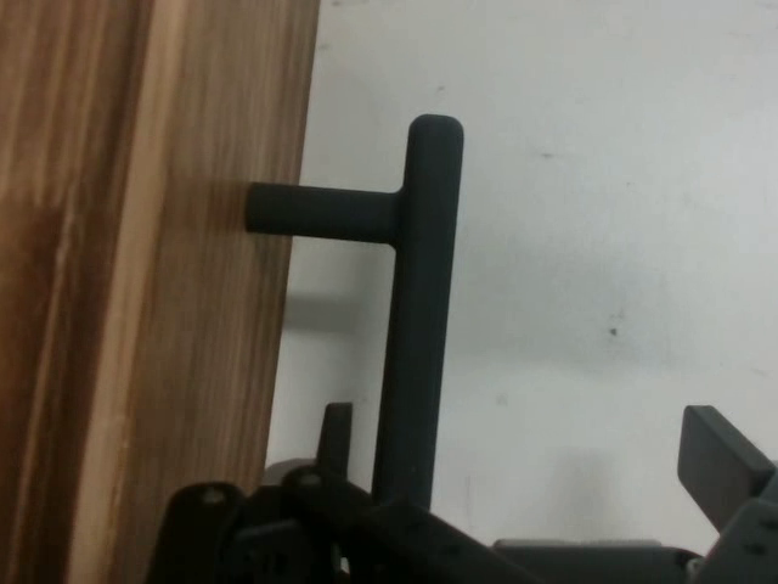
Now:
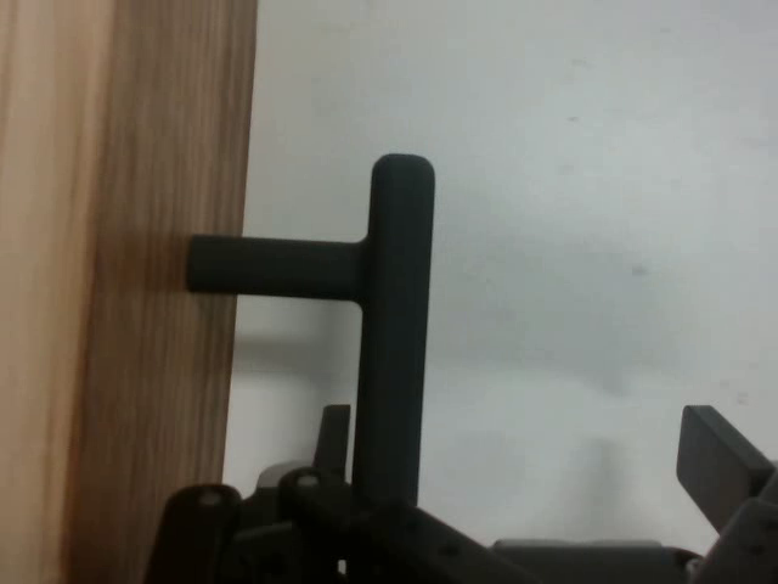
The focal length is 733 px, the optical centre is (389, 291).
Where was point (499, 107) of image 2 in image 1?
out of view
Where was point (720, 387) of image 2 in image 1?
out of view
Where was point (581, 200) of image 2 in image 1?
out of view
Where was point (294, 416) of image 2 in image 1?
[718, 396]
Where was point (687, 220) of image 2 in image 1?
out of view
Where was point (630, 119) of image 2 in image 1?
out of view
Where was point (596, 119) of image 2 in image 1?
out of view
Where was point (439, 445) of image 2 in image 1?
out of view
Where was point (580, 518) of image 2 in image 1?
out of view
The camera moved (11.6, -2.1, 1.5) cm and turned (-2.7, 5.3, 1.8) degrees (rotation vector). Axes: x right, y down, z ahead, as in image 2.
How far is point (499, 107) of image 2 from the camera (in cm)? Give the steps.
Same point in image 1: out of view, so can't triangulate
Estimated depth ≈ 24.7 cm
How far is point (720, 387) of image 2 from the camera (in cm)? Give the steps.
Same point in image 1: out of view, so can't triangulate
Estimated depth ≈ 23.7 cm
